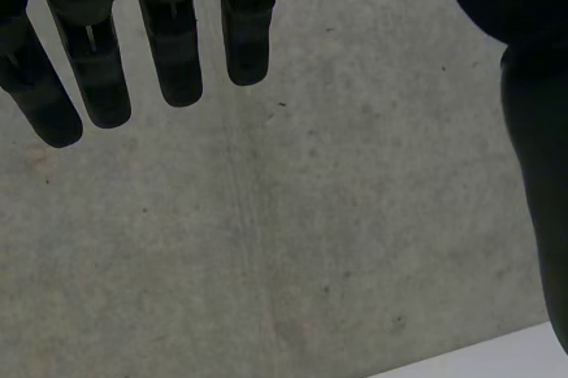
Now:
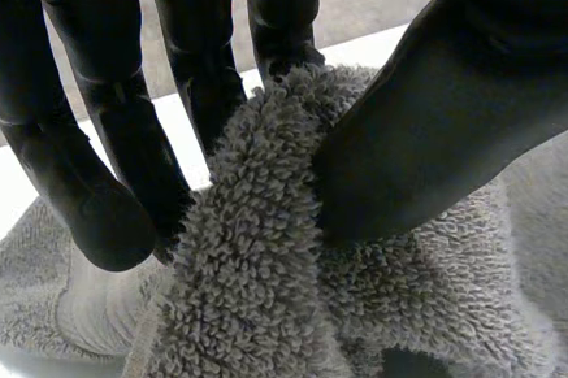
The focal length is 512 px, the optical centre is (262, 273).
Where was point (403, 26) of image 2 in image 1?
[526, 330]
